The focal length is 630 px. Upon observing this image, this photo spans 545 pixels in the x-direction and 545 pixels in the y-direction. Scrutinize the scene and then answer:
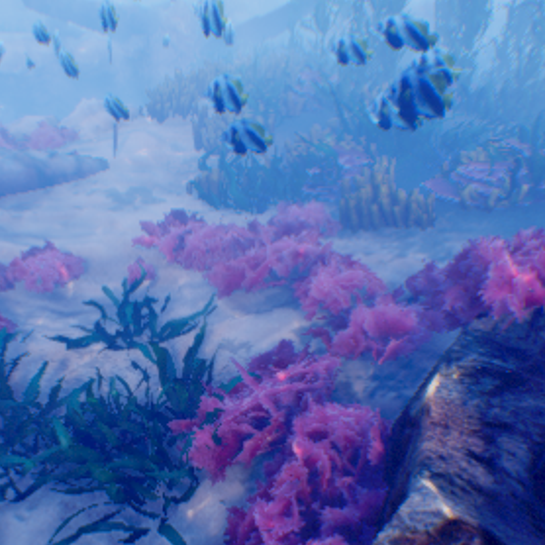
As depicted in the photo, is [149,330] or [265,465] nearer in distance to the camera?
[265,465]

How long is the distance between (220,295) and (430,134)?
7121mm

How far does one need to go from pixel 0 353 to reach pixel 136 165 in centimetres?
841

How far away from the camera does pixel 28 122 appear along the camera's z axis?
56.1 ft

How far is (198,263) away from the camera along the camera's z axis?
9.72 metres

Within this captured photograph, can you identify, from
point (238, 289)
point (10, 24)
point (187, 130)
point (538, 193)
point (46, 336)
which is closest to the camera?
point (46, 336)

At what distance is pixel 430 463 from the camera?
4229mm

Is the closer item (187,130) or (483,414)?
(483,414)

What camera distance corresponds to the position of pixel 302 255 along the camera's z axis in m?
9.15

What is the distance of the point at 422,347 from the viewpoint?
7165 millimetres

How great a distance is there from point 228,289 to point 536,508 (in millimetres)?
5421

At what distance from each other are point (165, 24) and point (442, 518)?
24393 millimetres

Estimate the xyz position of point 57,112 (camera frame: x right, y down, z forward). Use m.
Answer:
(-9.21, -6.58, 27.11)

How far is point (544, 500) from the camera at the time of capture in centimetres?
428

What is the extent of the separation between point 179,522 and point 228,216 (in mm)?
7879

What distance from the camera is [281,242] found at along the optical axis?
9113mm

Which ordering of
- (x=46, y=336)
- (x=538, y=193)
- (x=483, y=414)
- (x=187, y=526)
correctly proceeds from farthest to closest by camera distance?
(x=538, y=193), (x=46, y=336), (x=187, y=526), (x=483, y=414)

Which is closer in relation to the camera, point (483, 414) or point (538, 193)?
point (483, 414)

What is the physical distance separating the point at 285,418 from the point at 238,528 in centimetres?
136

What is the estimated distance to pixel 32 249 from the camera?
9.76 m

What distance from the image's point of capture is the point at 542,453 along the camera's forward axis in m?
4.48

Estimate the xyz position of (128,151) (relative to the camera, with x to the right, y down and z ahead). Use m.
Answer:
(-3.52, -2.77, 15.39)

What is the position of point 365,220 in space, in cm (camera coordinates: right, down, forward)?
(144, -75, 1106)
